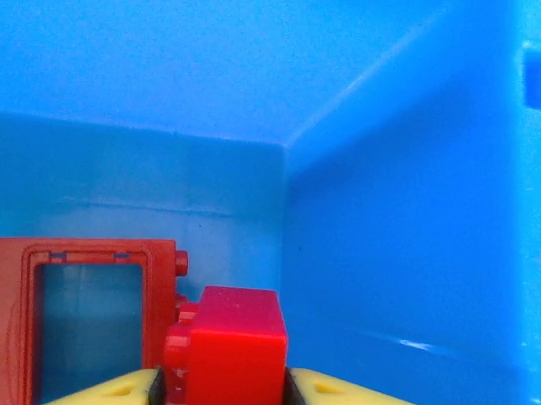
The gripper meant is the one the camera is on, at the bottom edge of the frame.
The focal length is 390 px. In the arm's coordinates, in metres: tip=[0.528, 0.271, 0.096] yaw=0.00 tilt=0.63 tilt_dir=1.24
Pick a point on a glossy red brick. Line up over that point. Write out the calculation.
Glossy red brick: at (226, 351)
Spot straight below the gripper: (222, 389)
Gap right in the image ≈ -0.004 m
Gap up in the image ≈ 0.012 m
Image right, in the arm's axes = (cos(yaw), sin(yaw)) = (cos(0.00), sin(0.00)) = (1.000, 0.000)
Image up, in the arm's axes = (-sin(yaw), cos(yaw)) = (0.000, 1.000)
Move = gap right · image right + gap up · image up = -0.004 · (1.000, 0.000) + 0.012 · (0.000, 1.000) = (-0.004, 0.012) m
New position = tip + move = (0.528, 0.271) + (-0.004, 0.012) = (0.524, 0.283) m
Distance to move = √((-0.004)² + 0.012²) = 0.013 m
Lined up already (within 0.02 m)? 0.013 < 0.02, so yes
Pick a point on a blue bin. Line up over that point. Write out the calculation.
Blue bin: at (382, 199)
Spot straight below the gripper: (222, 389)
Gap right in the image ≈ 0.049 m
Gap up in the image ≈ 0.049 m
Image right, in the arm's axes = (cos(yaw), sin(yaw)) = (cos(0.00), sin(0.00)) = (1.000, 0.000)
Image up, in the arm's axes = (-sin(yaw), cos(yaw)) = (0.000, 1.000)
Move = gap right · image right + gap up · image up = 0.049 · (1.000, 0.000) + 0.049 · (0.000, 1.000) = (0.049, 0.049) m
New position = tip + move = (0.528, 0.271) + (0.049, 0.049) = (0.577, 0.320) m
Distance to move = √(0.049² + 0.049²) = 0.069 m
Lined up already (within 0.02 m)? 0.069 ≥ 0.02, so no
